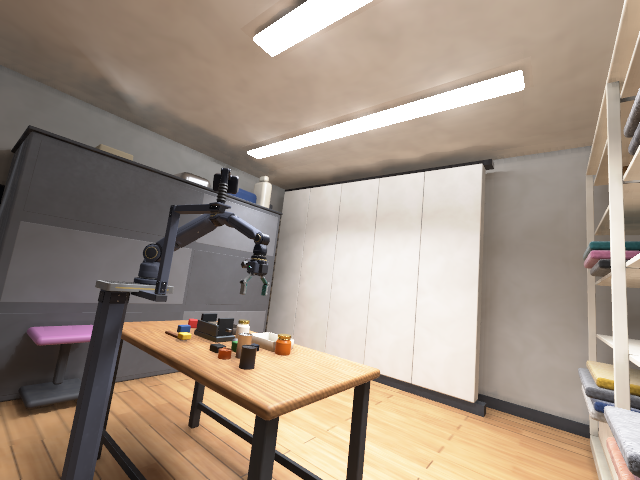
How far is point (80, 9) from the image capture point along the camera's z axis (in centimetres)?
200.3

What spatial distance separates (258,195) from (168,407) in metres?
2.789

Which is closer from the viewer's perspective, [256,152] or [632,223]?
[632,223]

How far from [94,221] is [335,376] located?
97.22 inches

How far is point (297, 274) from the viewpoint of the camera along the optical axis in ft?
14.833

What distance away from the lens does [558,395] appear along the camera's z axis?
109.23 inches

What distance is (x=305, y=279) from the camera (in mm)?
4405

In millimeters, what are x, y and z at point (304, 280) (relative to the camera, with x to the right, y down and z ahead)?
(-231, 604, 4414)

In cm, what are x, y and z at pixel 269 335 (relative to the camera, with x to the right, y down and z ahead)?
(-28.7, 54.2, 168.1)

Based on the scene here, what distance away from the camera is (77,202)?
2.412m

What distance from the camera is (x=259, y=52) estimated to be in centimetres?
221.0

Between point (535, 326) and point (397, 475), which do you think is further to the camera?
point (535, 326)

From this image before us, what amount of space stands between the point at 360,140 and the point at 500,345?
105.44 inches

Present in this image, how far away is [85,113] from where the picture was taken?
10.513ft

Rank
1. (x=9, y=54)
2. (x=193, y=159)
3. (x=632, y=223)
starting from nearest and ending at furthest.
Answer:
(x=632, y=223), (x=9, y=54), (x=193, y=159)

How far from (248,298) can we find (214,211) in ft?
9.357

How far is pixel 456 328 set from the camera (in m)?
3.043

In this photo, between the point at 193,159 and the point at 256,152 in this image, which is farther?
the point at 193,159

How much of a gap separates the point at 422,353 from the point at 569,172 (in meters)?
2.402

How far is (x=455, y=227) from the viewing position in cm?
322.6

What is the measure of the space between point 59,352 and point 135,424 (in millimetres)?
821

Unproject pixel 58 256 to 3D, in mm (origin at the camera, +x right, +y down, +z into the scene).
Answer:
(-2048, 129, 2320)

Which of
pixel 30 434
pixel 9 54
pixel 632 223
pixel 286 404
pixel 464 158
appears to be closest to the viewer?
pixel 286 404
